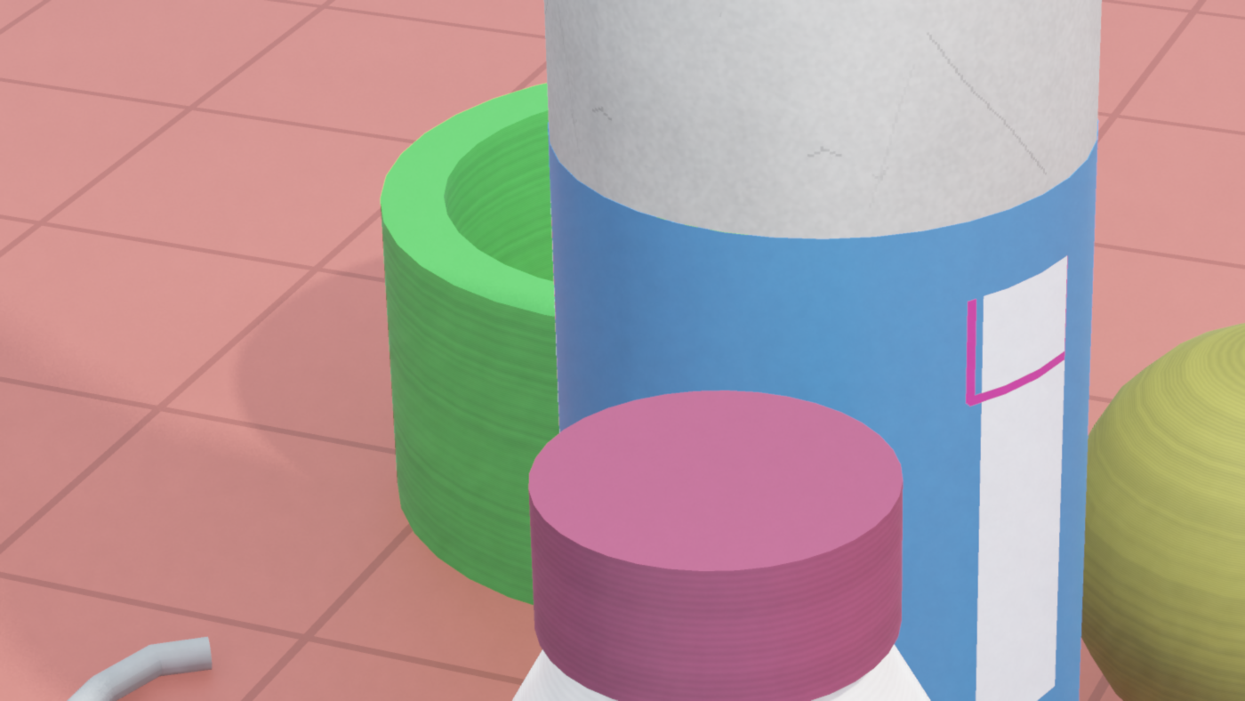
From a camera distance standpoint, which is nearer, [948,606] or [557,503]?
[557,503]

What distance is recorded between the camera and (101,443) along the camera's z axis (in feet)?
1.952

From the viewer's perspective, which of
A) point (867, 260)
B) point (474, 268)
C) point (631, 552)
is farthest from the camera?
point (474, 268)

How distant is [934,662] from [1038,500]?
0.069ft

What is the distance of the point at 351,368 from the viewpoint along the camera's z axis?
0.616 meters

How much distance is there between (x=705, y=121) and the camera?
38.3 cm

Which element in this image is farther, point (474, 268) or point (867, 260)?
point (474, 268)

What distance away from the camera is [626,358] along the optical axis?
1.321ft

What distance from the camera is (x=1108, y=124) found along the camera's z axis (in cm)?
69.7

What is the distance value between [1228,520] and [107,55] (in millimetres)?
330

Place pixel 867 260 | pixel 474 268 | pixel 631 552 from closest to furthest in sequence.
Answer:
pixel 631 552, pixel 867 260, pixel 474 268

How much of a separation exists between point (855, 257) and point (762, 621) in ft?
0.332

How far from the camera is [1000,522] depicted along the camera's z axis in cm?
40.8

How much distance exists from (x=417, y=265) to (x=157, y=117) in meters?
0.184

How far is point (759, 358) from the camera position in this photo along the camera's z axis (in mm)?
393

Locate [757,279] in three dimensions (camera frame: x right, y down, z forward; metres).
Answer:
(0.014, -0.007, 0.389)

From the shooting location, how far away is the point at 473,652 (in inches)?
21.09

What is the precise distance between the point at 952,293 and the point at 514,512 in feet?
0.528

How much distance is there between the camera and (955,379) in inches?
15.60

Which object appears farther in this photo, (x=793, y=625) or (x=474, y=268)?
(x=474, y=268)

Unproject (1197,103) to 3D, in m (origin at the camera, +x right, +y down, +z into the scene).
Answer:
(0.107, -0.046, 0.704)

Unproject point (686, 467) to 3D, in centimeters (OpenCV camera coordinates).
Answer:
(0.5, 0.9, 30.4)

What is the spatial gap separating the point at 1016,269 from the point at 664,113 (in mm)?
41
